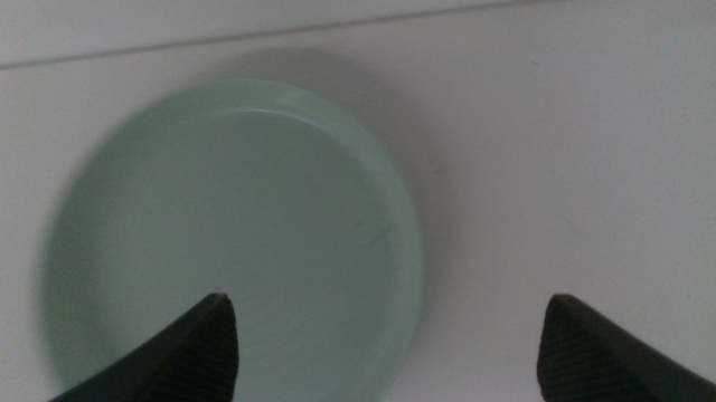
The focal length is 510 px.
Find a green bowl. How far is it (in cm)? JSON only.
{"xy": [229, 239], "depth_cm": 26.1}
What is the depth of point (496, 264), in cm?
24.5
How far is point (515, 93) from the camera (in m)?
0.26
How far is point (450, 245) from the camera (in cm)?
24.8
